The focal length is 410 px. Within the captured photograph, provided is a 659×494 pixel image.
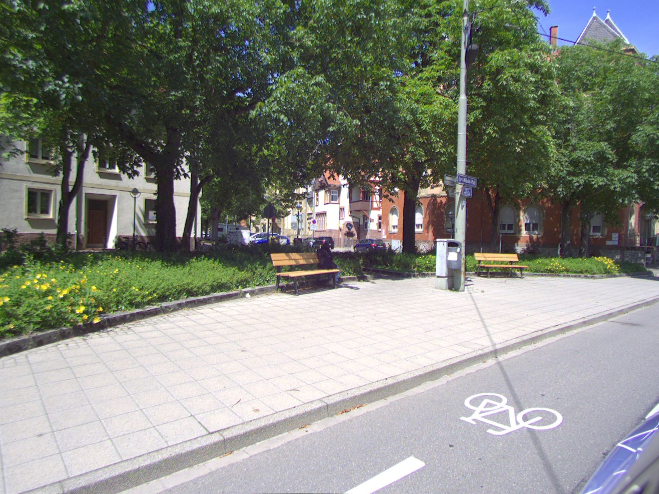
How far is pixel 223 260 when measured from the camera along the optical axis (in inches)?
360

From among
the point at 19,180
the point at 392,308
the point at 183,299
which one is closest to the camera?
the point at 183,299

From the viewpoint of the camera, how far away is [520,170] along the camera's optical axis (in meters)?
17.3

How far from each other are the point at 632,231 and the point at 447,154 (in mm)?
27748

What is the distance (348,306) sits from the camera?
25.1 feet

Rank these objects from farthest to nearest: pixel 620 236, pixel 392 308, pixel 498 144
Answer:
pixel 620 236
pixel 498 144
pixel 392 308

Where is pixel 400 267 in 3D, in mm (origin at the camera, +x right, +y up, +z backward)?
(2523, -710, -14832)

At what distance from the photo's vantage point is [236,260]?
10.3m

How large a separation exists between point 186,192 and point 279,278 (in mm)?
22283

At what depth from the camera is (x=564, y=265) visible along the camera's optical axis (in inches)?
680

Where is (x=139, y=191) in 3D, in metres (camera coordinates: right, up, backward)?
(-12.67, 3.58, -26.42)

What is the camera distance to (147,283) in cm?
645

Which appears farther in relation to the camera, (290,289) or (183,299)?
(290,289)

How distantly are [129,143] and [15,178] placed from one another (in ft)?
49.6

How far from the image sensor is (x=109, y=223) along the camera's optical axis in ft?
83.8

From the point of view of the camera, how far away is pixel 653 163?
17.9 m

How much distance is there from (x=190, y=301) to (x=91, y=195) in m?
22.1

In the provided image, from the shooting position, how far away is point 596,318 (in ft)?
27.7

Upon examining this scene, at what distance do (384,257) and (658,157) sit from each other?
40.3ft

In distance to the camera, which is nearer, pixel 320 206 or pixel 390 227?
pixel 390 227

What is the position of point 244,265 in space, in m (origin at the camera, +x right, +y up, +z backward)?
(-2.05, -0.42, -9.66)

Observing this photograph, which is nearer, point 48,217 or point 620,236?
point 48,217

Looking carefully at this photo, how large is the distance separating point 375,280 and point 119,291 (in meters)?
7.59
